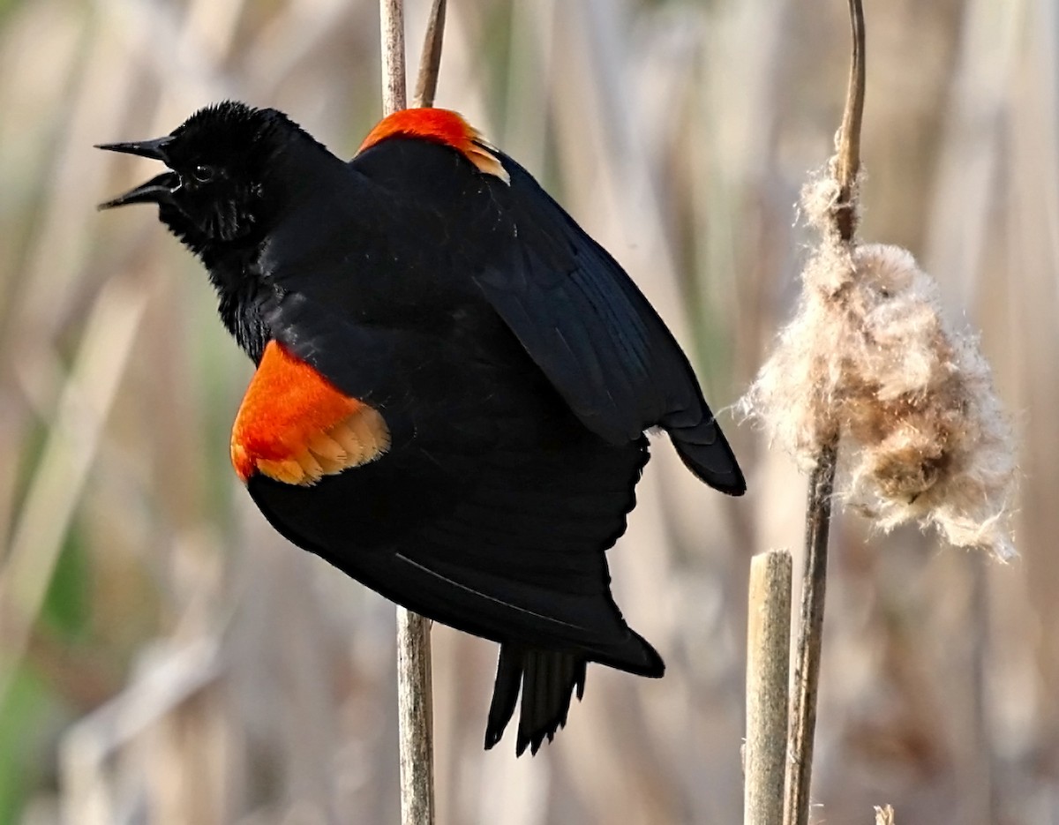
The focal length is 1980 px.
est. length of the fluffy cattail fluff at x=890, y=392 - 9.5 centimeters
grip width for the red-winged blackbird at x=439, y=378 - 11.0 centimeters
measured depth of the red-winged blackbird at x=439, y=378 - 49.9 centimeters
